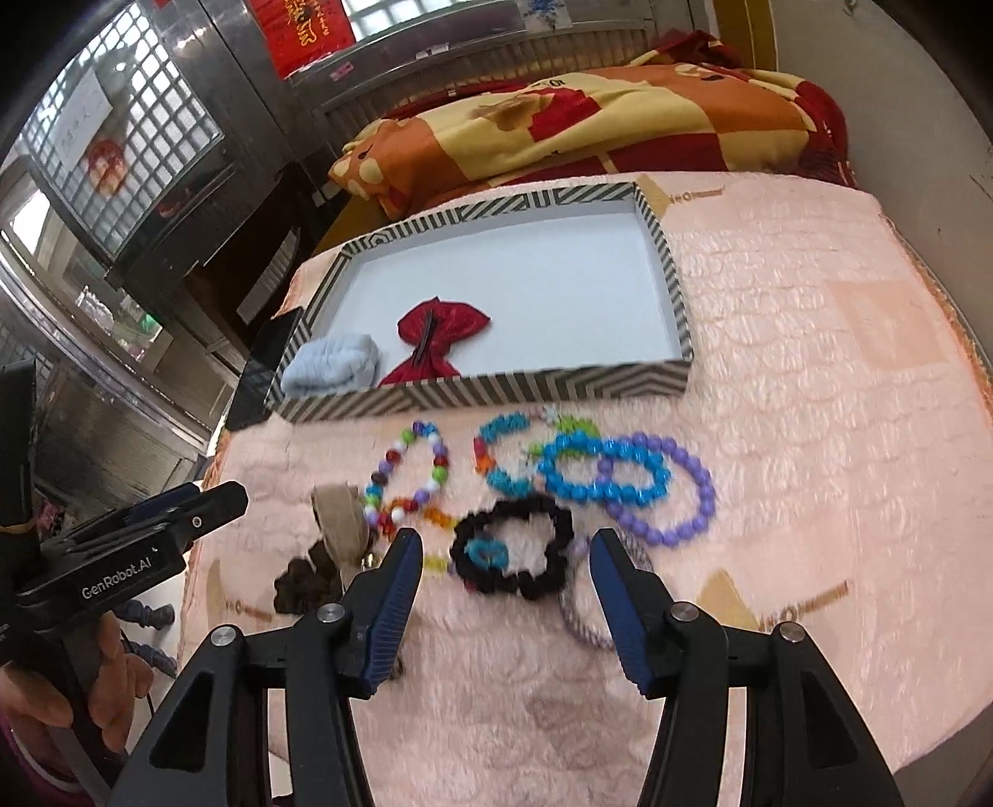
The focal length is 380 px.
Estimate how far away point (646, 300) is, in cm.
25.6
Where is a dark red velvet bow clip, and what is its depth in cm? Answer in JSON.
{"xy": [432, 326], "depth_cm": 28.1}
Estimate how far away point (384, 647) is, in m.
0.075
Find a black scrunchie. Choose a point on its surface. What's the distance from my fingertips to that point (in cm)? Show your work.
Where the fingertips would meet: at (503, 544), depth ≈ 12.9 cm
Black scrunchie: at (488, 581), depth ≈ 18.5 cm
Forward = object depth - fingertip depth = 18.5 - 12.9 = 5.6 cm
Right of the fingertips ≈ -0.7 cm
Down from the fingertips ≈ 3.6 cm
Total distance = √(forward² + right² + down²) = √(5.6² + (-0.7)² + 3.6²) = 6.7 cm
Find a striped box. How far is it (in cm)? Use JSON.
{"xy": [646, 377], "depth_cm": 20.4}
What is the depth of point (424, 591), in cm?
20.7
